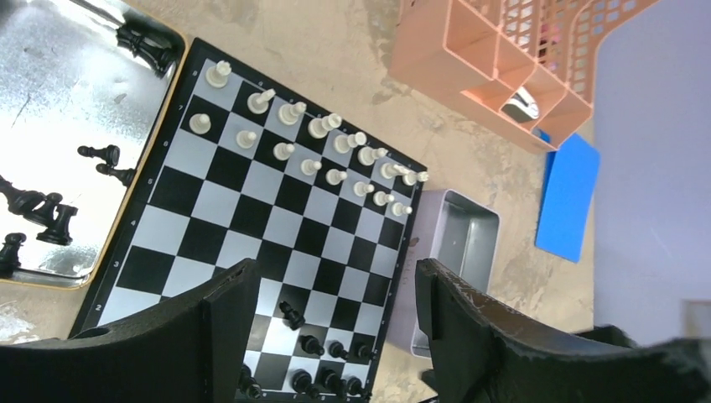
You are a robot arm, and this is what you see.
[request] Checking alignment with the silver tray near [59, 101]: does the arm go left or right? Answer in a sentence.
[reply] Relative to my fingers, the silver tray near [59, 101] is on my left.
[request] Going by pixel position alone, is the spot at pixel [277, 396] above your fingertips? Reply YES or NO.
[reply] NO.
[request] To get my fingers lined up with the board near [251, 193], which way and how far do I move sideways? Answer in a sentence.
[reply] Taken left-right from the claw, the board near [251, 193] is located 88 mm left.
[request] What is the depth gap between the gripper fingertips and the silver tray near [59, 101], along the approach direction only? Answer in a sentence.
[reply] In the gripper's forward direction, the gap from the tips to the silver tray near [59, 101] measures 143 mm.
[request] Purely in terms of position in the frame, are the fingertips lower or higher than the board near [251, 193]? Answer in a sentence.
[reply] The fingertips are lower in the frame.
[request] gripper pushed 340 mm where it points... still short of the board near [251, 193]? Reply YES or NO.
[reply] NO
